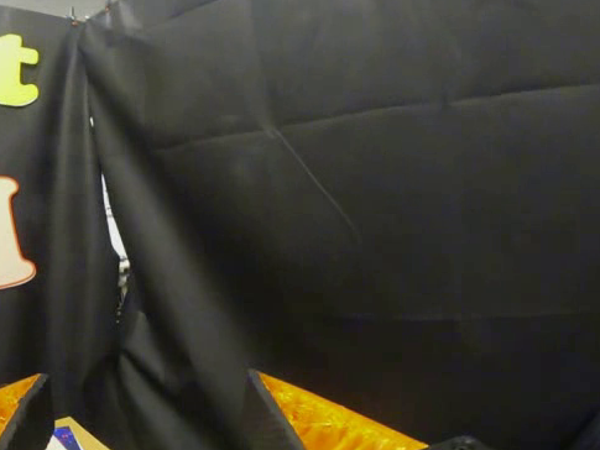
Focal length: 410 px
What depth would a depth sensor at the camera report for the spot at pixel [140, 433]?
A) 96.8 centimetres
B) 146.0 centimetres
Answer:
A
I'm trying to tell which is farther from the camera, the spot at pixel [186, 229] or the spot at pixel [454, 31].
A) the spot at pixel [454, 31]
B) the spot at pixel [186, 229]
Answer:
B
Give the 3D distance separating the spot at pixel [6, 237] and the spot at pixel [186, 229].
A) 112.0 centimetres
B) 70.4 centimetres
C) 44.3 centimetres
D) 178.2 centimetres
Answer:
C
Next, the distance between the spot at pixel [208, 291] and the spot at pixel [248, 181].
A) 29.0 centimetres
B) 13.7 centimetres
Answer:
A
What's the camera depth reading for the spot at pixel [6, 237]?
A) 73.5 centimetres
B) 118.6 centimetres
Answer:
A
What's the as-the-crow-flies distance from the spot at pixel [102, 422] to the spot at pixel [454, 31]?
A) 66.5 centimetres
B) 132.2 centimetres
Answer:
B
